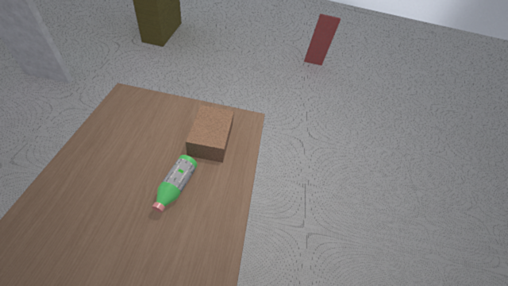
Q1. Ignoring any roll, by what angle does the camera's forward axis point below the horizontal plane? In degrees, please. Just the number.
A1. 50

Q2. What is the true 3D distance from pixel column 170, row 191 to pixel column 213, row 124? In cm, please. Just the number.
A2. 25.8

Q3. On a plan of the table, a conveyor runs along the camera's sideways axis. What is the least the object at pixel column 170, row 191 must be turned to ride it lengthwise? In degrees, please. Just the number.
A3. 71

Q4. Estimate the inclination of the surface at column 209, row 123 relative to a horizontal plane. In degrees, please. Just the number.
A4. 0

